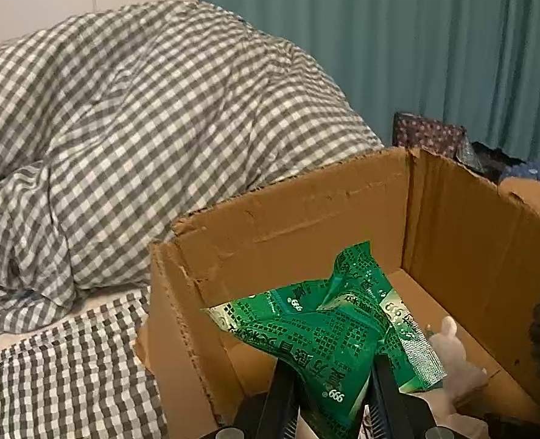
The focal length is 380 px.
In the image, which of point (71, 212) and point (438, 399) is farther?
point (71, 212)

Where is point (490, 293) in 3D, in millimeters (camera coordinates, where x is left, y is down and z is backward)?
(-183, 58, -270)

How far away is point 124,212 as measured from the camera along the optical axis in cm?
37.4

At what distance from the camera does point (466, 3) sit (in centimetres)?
147.8

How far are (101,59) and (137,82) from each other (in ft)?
0.23

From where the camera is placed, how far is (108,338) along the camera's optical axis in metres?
0.38

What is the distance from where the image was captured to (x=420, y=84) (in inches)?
67.83

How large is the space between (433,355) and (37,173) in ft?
1.30

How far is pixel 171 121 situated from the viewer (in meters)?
0.39

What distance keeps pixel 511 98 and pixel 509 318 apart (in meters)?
2.06

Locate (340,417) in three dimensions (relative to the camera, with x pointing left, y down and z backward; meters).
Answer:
(-0.019, 0.057, -0.096)

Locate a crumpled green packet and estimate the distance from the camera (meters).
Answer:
(340, 342), 0.106 meters

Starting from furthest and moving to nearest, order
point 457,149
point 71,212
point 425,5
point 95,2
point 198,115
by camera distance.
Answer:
point 457,149 > point 425,5 > point 95,2 > point 198,115 > point 71,212

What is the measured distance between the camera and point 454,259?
1.005 feet

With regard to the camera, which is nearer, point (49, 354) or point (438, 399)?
point (438, 399)

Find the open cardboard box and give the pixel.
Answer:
[480, 232]

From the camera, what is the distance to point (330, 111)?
0.50 m

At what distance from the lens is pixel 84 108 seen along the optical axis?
1.321ft

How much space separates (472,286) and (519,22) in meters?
2.03
